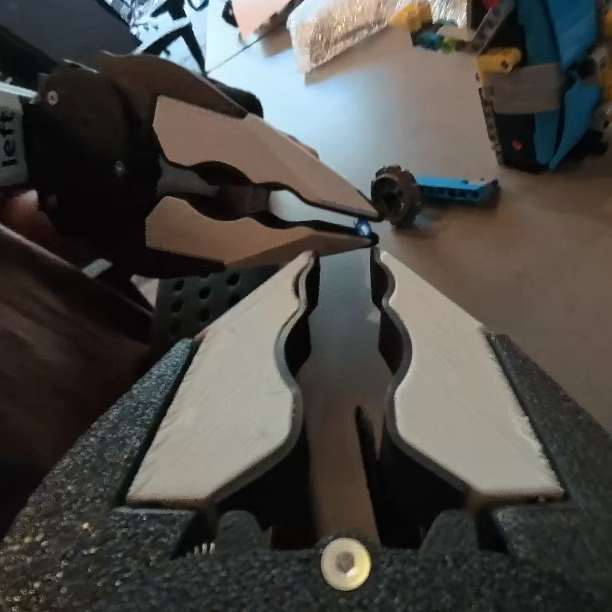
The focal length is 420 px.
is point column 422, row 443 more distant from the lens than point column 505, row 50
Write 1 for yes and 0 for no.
0
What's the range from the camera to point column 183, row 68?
I'd estimate 16.8 centimeters.
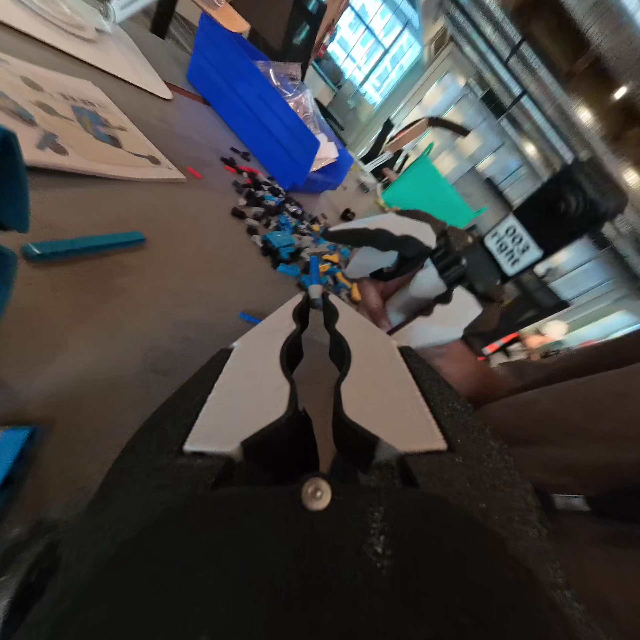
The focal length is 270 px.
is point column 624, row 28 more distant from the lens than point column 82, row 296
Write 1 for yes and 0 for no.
1
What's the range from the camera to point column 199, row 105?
I'd estimate 44.8 centimeters.
